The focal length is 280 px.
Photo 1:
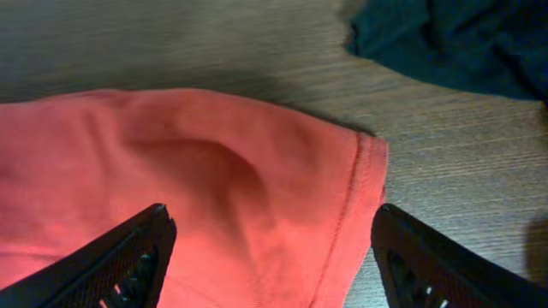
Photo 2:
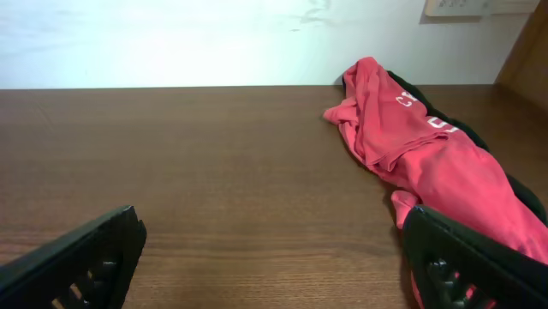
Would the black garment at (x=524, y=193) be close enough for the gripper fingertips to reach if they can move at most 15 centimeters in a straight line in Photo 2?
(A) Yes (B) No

B

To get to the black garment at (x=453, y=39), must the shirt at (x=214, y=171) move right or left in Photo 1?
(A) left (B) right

B

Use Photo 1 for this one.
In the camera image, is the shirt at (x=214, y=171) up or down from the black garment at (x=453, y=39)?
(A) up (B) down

B

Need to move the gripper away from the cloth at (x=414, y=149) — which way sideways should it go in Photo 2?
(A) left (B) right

A

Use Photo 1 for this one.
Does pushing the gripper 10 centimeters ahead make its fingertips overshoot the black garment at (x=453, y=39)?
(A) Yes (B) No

A

